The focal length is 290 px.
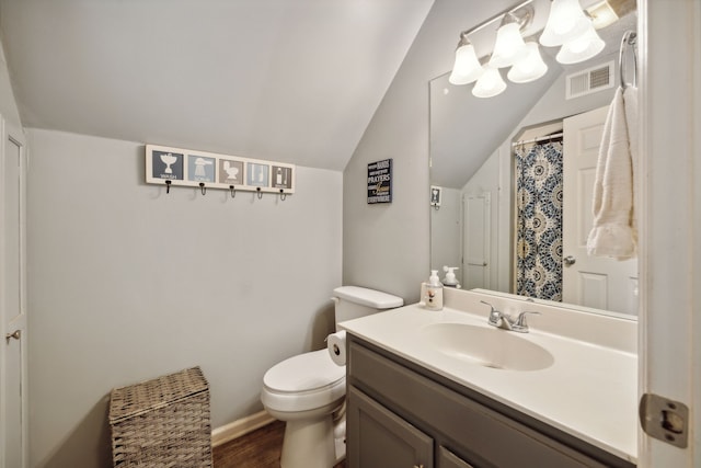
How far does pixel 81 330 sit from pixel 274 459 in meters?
1.12

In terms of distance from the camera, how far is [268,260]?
179 centimetres

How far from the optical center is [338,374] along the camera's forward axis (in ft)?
4.76

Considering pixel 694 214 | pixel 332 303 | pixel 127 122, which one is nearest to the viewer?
pixel 694 214

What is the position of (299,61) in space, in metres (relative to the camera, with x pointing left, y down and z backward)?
(0.25, -0.83, -1.41)

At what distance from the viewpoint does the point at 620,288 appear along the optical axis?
938 mm

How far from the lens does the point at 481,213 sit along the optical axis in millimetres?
1318

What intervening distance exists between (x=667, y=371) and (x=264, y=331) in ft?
5.78

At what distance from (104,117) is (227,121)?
1.62 feet

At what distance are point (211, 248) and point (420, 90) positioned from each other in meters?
1.40

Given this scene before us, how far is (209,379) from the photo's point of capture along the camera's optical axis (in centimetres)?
161

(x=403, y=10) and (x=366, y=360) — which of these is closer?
(x=366, y=360)

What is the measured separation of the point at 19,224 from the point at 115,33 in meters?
0.80

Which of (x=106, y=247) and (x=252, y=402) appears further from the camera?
(x=252, y=402)

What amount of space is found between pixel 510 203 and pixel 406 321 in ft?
2.15

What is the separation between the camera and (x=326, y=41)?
138 cm

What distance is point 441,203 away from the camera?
147 centimetres

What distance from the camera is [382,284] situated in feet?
5.81

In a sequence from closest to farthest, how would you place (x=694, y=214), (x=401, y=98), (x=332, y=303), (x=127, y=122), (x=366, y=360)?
(x=694, y=214) → (x=366, y=360) → (x=127, y=122) → (x=401, y=98) → (x=332, y=303)

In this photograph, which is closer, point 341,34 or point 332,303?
point 341,34

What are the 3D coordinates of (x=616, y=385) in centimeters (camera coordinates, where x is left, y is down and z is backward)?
(-66, 38, -73)

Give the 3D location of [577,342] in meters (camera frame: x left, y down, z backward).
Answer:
(-0.77, 0.37, -0.99)

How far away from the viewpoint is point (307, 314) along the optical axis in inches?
77.5
